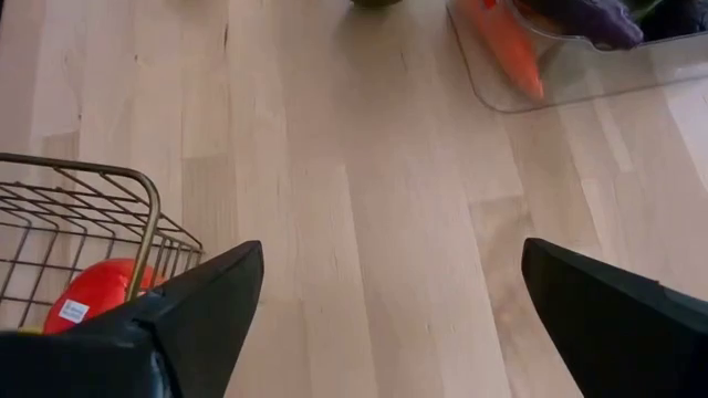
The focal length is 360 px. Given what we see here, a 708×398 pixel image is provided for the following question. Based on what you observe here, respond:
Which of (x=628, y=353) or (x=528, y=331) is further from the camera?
(x=528, y=331)

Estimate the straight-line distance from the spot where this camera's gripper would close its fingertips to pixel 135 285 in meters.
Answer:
0.12

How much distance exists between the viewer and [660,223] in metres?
0.28

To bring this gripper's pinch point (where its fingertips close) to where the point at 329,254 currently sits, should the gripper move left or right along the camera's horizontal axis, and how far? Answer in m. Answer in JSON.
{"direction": "left", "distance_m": 0.029}

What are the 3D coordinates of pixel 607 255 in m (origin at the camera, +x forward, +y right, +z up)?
(0.275, 0.197, -0.042)

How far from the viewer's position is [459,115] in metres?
0.31

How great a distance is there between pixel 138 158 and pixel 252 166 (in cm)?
10.3

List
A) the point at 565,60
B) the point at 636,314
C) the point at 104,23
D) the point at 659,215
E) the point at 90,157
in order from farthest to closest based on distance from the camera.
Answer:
the point at 104,23 > the point at 90,157 > the point at 659,215 > the point at 565,60 > the point at 636,314

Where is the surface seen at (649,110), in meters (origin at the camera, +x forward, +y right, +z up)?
(0.307, 0.257, 0.079)

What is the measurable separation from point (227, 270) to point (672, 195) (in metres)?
0.35

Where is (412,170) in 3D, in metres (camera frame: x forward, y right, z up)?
(0.301, 0.050, 0.026)

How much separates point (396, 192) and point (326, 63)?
0.461 feet

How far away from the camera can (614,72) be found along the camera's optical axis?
0.30 m

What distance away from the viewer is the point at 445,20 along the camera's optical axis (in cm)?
34.2

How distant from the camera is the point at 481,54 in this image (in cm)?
32.5

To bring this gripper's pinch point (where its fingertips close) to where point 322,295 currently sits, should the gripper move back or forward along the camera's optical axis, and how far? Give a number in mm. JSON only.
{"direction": "forward", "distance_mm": 166}

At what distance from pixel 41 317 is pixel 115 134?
6.31 inches

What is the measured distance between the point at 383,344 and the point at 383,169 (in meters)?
0.14

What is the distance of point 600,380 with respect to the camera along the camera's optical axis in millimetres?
77

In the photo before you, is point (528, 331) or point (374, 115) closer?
point (528, 331)

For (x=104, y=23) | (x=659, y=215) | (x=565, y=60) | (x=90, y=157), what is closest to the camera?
(x=565, y=60)

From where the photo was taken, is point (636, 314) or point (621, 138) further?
point (621, 138)

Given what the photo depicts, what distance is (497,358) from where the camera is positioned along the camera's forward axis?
0.26 metres

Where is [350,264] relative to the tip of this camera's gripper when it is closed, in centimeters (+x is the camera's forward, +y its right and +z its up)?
(17.1, -1.3, -3.1)

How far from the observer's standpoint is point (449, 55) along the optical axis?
330mm

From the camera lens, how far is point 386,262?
280mm

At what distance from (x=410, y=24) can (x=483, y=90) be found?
0.10 meters
